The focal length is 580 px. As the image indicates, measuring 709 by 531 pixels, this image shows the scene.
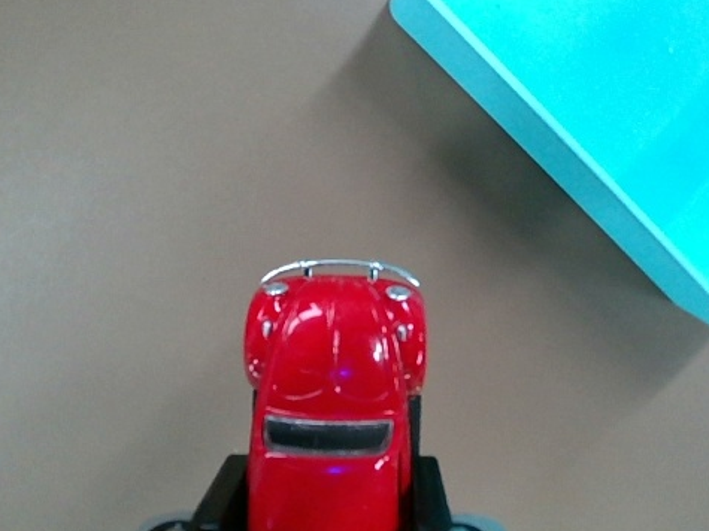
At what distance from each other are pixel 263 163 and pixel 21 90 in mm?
137

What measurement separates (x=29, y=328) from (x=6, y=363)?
0.027 metres

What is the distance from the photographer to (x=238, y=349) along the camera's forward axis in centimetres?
37.8

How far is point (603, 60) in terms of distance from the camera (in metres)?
0.363

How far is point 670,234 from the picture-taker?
39.8 centimetres

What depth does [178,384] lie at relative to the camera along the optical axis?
0.378 meters

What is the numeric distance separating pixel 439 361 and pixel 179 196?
0.666 feet

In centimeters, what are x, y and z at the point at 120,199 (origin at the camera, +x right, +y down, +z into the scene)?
(-13.8, -3.9, 34.5)

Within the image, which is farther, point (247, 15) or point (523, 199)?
point (523, 199)

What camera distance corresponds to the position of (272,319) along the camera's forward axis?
141 mm

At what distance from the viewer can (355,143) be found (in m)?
0.357

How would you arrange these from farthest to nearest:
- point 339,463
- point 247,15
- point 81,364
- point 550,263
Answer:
point 550,263, point 81,364, point 247,15, point 339,463

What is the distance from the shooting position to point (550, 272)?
0.396 m

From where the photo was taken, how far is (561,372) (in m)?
0.417

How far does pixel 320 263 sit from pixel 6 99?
0.196 m

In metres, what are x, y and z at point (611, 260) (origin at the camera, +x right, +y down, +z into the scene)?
(0.181, -0.004, 0.400)

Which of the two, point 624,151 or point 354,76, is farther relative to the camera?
point 624,151

